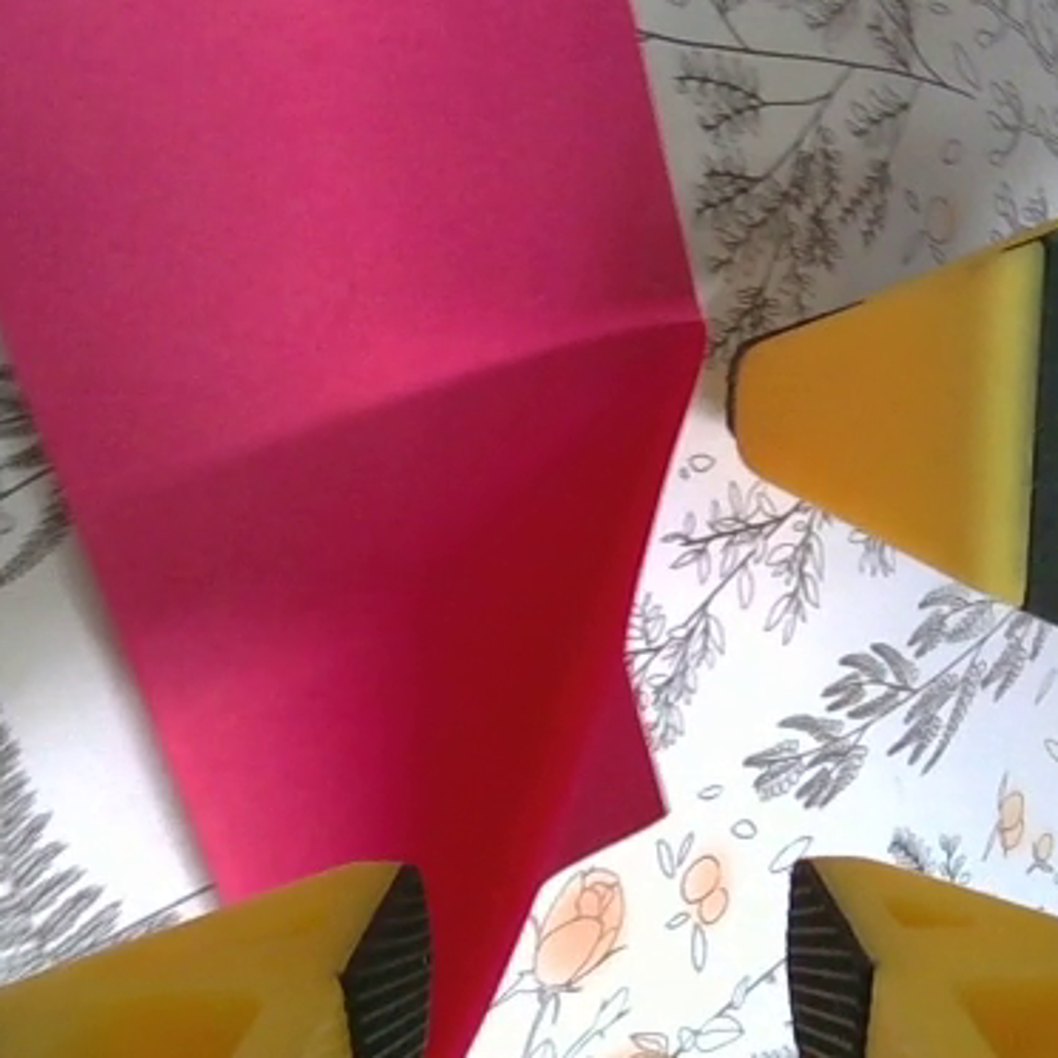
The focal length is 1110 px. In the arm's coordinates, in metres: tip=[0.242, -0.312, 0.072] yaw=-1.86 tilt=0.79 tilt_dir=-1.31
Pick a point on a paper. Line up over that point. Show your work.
Paper: at (322, 359)
Where the gripper would land: (309, 761)
Error right in the image ≈ 0.003 m
Error up in the image ≈ 0.049 m
Image right, in the arm's axes = (cos(yaw), sin(yaw)) = (cos(-1.86), sin(-1.86)) = (-0.285, -0.958)
Image up, in the arm's axes = (-sin(yaw), cos(yaw)) = (0.958, -0.285)
Move = error right × image right + error up × image up = 0.003 × (-0.285, -0.958) + 0.049 × (0.958, -0.285) = (0.046, -0.017) m
Target = tip + move = (0.242, -0.312) + (0.046, -0.017) = (0.288, -0.329) m
Length of the move = √(0.046² + (-0.017)²) = 0.049 m
Already lined up (within 0.02 m)? 0.049 ≥ 0.02, so no
